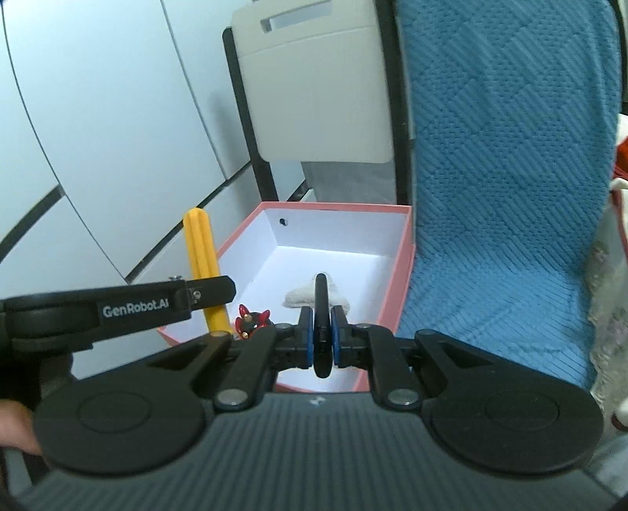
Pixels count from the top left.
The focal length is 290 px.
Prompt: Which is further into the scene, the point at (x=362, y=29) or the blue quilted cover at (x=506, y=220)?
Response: Seen from the camera, of the point at (x=362, y=29) and the blue quilted cover at (x=506, y=220) the further one is the blue quilted cover at (x=506, y=220).

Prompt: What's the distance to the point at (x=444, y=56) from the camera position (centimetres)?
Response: Seen from the camera, the point at (x=444, y=56) lies at a depth of 29.3 centimeters.

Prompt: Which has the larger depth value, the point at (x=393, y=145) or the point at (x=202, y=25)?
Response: Seen from the camera, of the point at (x=393, y=145) and the point at (x=202, y=25) the further one is the point at (x=202, y=25).

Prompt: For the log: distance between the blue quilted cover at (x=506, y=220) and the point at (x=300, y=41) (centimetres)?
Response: The direct distance between the blue quilted cover at (x=506, y=220) and the point at (x=300, y=41) works out to 43.7 centimeters.

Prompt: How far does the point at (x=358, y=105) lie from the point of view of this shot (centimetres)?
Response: The distance between the lens and the point at (x=358, y=105) is 40.3 centimeters.

